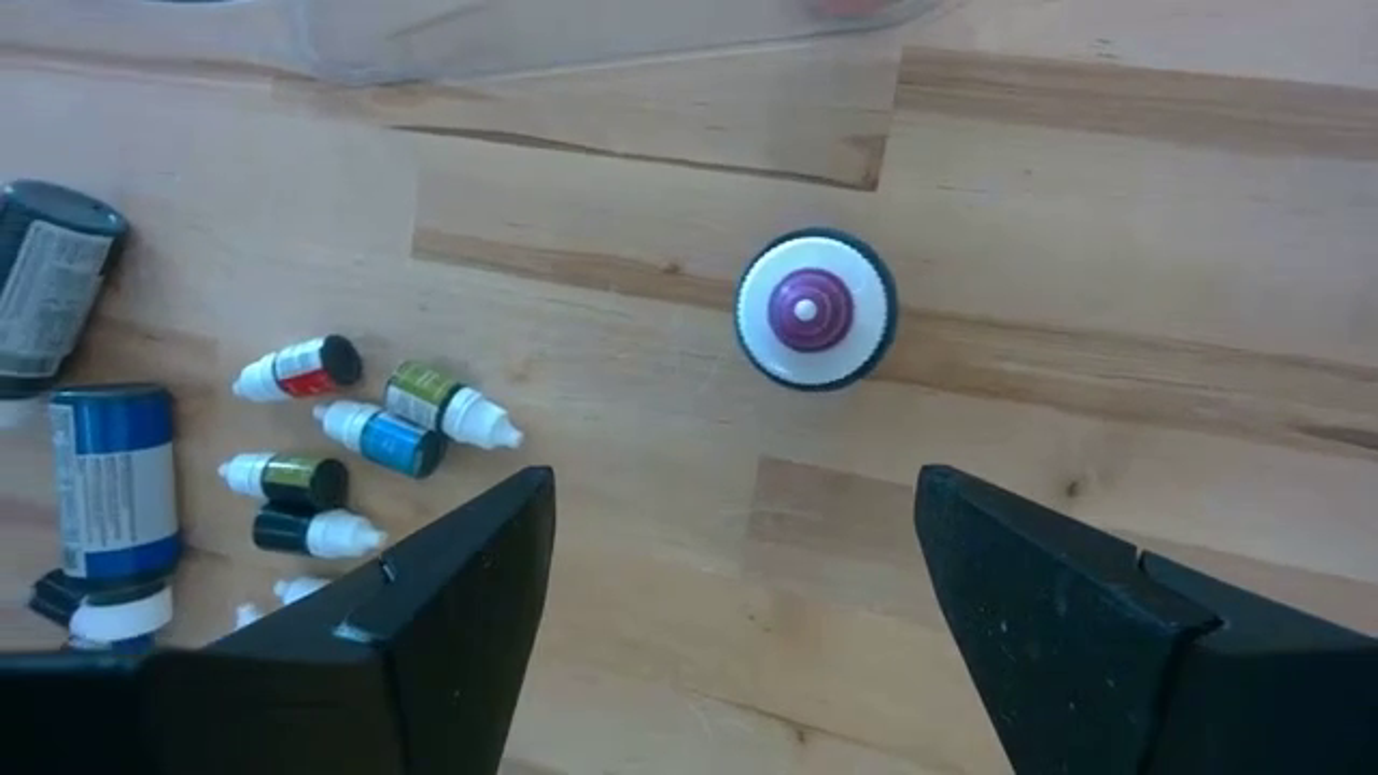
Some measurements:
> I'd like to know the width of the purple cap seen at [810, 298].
Close to 0.6 in.
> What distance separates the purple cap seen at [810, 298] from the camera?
Approximately 4.9 in.
